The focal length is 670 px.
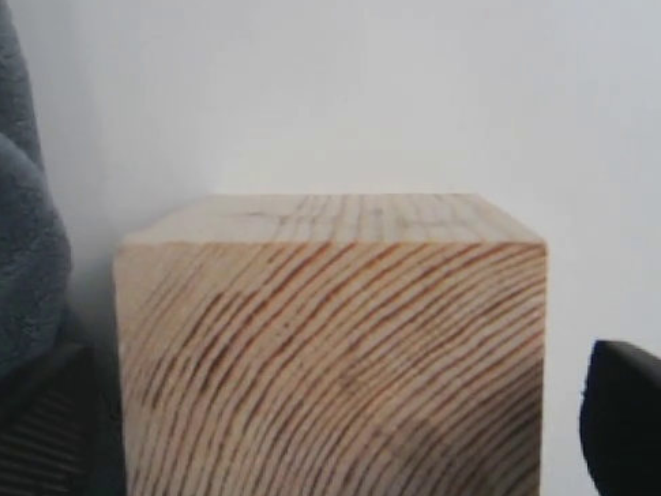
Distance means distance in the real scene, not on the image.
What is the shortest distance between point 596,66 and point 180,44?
0.385 feet

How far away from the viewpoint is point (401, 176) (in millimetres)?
196

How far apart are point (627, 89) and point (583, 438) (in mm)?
116

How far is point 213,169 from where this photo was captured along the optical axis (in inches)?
7.82

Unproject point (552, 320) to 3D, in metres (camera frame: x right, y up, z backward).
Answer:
(0.066, -0.022, -0.201)

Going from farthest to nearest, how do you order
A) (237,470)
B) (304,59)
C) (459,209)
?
(304,59), (459,209), (237,470)

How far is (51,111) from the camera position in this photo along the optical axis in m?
0.20

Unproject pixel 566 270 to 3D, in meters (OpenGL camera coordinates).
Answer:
(0.070, -0.007, -0.198)

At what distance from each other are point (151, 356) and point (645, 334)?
0.482ft

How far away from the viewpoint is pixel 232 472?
13.0 cm

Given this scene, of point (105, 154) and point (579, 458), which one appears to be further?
point (105, 154)

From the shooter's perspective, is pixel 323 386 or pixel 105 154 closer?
pixel 323 386

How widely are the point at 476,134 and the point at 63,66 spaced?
0.12m

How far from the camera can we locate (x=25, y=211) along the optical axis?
0.550 feet

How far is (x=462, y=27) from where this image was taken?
0.19 m

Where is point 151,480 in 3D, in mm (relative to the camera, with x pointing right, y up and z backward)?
(-34, -45, -131)

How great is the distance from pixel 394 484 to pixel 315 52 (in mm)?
120

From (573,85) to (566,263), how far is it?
51 millimetres

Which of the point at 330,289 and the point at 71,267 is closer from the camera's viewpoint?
the point at 330,289

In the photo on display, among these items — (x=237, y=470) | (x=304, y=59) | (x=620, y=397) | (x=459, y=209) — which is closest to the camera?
(x=620, y=397)

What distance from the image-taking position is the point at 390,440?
0.13m

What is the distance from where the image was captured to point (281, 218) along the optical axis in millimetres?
152

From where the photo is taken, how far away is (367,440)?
126 millimetres
